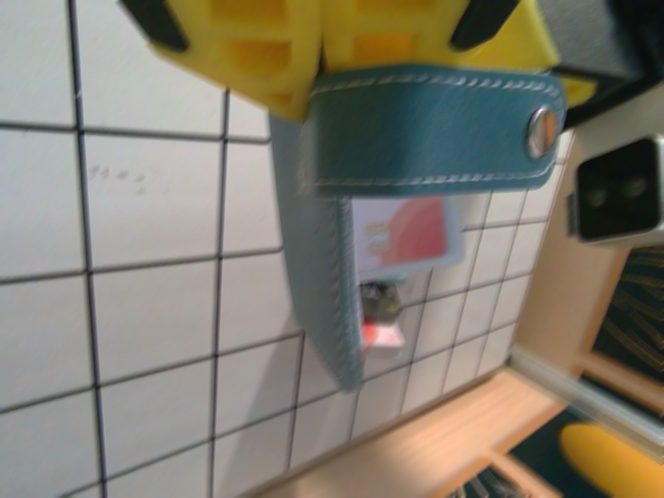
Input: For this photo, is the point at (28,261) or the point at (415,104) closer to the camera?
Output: the point at (415,104)
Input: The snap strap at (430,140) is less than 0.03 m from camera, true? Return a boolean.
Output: false
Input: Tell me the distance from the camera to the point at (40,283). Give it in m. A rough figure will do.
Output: 0.28 m
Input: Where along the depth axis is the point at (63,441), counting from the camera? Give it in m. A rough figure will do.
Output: 0.32 m
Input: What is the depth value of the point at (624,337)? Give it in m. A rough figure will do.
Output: 0.72 m
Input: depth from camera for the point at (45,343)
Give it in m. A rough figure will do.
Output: 0.29 m
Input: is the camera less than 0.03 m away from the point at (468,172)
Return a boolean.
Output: false
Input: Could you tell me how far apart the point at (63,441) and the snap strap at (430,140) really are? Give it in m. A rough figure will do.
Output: 0.39 m
